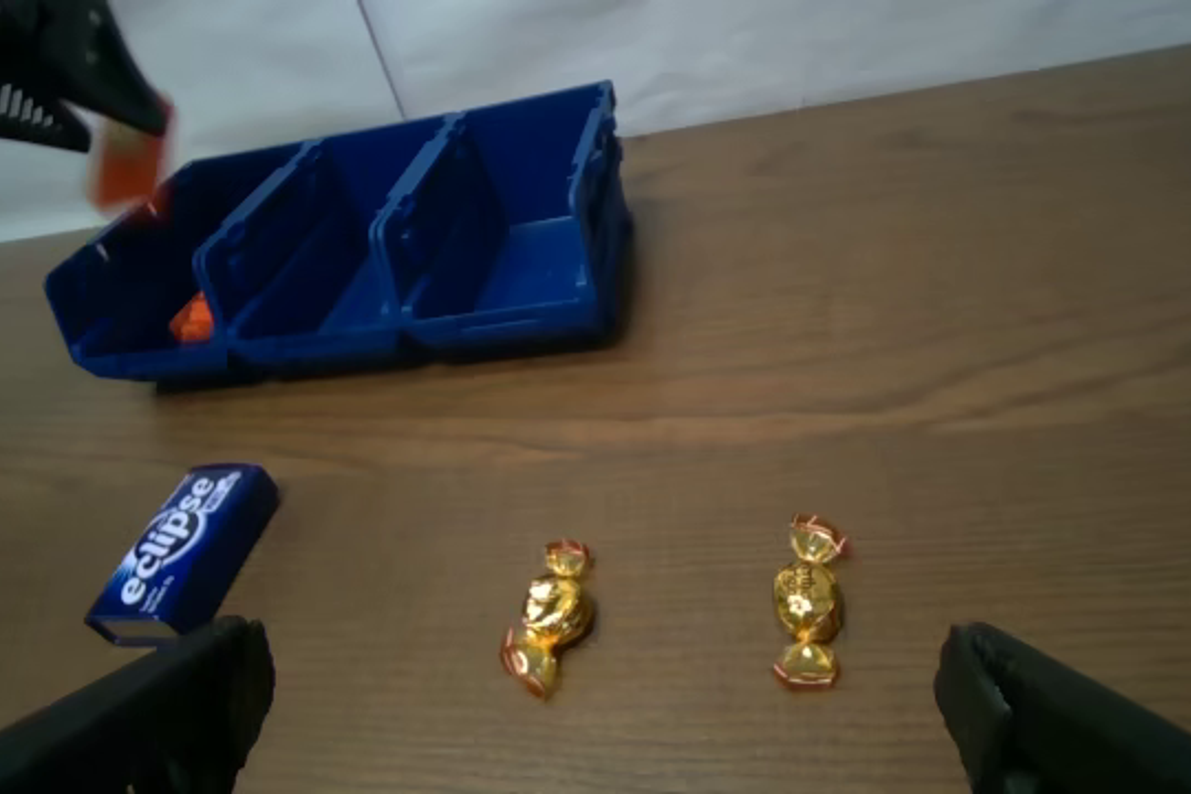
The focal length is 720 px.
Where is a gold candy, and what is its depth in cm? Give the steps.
Pixel: (559, 609)
Edges: (524, 682), (586, 548)
Apparent size = √((586 - 524)² + (682 - 548)²) = 148 px
Real size ≈ 5.4 cm
Depth = focal length · real size / apparent size = 720 · 5.4 / 148 = 26.3 cm
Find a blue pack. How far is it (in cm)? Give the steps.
Pixel: (181, 563)
Edges: (146, 528), (231, 584)
Apparent size = √((231 - 146)² + (584 - 528)²) = 102 px
Real size ≈ 4.2 cm
Depth = focal length · real size / apparent size = 720 · 4.2 / 102 = 29.6 cm
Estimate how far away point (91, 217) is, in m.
0.684
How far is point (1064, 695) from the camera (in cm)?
7.5
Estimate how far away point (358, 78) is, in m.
0.558
